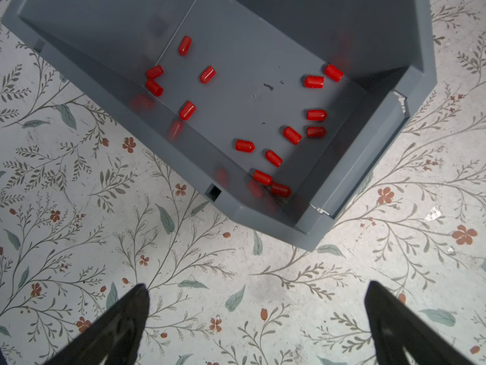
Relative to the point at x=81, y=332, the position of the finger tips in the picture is higher.
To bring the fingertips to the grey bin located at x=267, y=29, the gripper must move 1.4 centimetres right, 11.0 centimetres up and 19.9 centimetres forward.
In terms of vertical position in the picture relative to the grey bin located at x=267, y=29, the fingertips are further down.
